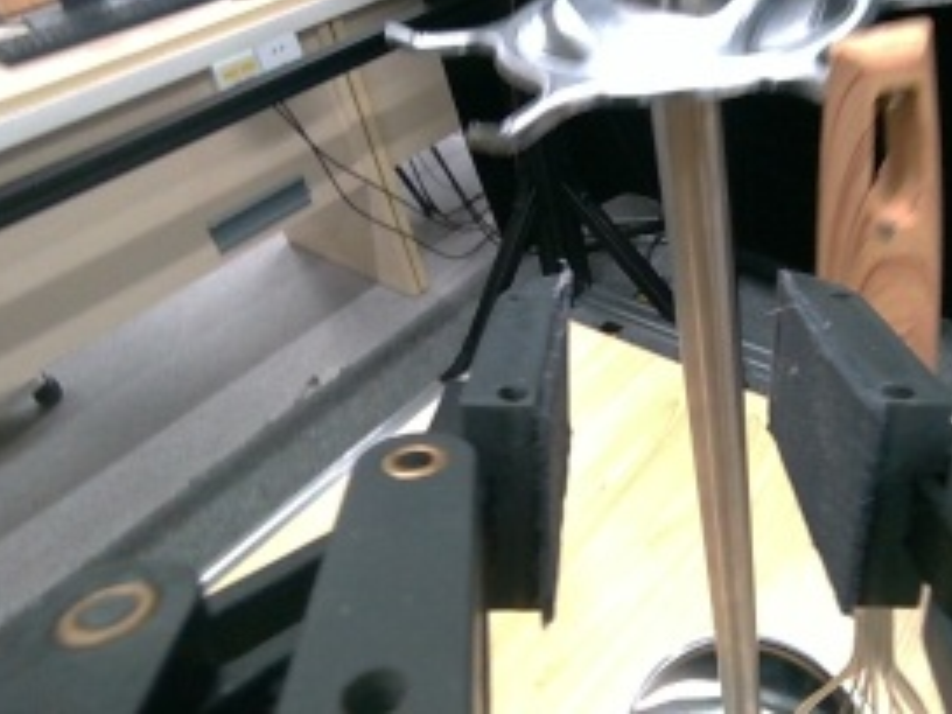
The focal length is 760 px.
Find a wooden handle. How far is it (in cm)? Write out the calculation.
Pixel: (887, 82)
Endpoints: (820, 192), (939, 192)
Apparent size = 939 − 820 = 119 px
Physical size ≈ 1.9 cm
Depth = focal length × physical size ÷ apparent size = 760 × 1.9 ÷ 119 = 12.1 cm
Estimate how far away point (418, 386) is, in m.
1.544
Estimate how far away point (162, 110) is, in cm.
124.8
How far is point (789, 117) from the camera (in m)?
1.295
